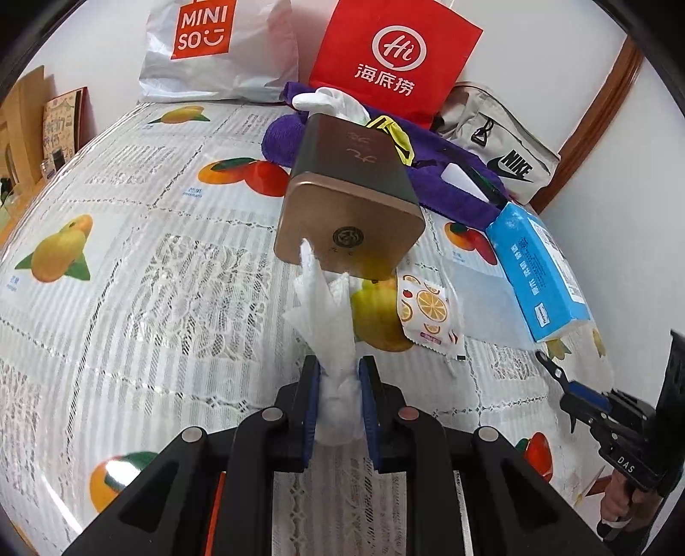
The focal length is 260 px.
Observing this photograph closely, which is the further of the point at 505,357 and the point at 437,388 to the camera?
the point at 505,357

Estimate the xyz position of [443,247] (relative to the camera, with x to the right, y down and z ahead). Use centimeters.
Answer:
(10.2, -4.8, 24.0)

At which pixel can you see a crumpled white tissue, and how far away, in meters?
[332,342], 0.115 meters

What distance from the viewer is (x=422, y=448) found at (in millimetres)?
62

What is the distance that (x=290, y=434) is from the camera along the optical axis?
73 millimetres

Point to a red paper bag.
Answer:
(394,56)

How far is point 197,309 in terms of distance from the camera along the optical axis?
0.420 feet

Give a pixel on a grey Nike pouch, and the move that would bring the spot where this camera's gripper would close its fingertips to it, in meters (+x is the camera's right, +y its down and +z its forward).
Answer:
(500, 146), offset (0.315, -0.329, 0.247)

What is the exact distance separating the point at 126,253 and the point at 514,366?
309 mm

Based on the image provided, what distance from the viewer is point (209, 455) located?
61 mm

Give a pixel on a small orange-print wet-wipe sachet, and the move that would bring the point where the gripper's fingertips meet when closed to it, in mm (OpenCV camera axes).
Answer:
[425,309], offset (63, -25, 53)

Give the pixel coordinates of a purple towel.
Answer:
(448, 198)

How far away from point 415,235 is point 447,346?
81mm

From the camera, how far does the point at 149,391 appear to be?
0.317 ft

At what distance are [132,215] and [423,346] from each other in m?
0.227

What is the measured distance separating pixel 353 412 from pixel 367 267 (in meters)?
0.095

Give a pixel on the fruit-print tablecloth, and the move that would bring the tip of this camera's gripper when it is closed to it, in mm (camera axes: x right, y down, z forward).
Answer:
[129,256], offset (-132, -61, -4)

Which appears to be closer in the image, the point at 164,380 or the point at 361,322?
the point at 164,380

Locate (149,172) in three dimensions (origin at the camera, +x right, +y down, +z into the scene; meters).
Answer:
(-0.167, -0.110, 0.168)

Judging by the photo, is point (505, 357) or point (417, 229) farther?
point (505, 357)

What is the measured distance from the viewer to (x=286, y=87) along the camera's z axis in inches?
11.11

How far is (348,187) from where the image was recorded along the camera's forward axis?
127 millimetres

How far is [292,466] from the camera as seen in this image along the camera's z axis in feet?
0.214
